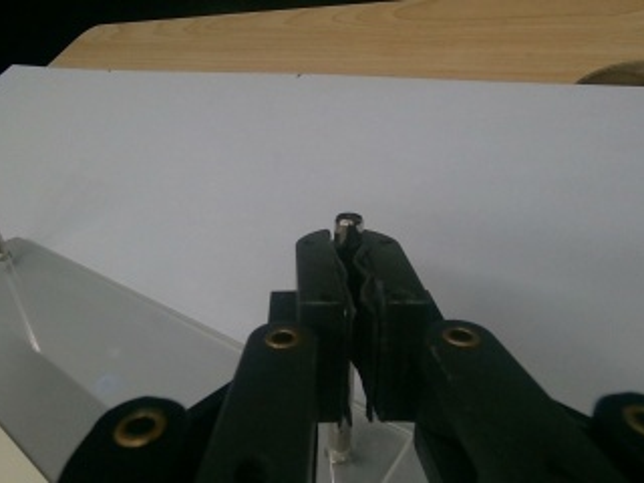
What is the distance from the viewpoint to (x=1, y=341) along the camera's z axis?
0.197m

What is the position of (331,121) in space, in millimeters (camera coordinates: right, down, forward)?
(4, -57, 210)

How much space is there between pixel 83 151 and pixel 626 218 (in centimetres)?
29.2

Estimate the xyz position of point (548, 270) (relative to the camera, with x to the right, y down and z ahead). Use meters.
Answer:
(0.068, 0.009, 0.134)

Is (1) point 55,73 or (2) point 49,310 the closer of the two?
(2) point 49,310

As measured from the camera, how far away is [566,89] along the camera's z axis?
0.172m

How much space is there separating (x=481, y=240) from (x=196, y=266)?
11.3 centimetres

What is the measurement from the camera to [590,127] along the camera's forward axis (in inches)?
6.25

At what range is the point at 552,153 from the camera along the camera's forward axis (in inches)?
6.22

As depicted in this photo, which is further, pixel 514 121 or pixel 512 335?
pixel 514 121

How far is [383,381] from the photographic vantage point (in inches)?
3.12

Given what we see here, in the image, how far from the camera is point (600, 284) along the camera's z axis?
0.127 m

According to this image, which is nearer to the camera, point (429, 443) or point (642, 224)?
point (429, 443)

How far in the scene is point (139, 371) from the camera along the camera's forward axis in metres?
0.161

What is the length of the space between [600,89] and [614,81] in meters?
0.036

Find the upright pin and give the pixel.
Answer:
(347, 222)

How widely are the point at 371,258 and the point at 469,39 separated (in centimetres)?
20.0

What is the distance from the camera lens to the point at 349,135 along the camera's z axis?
200mm
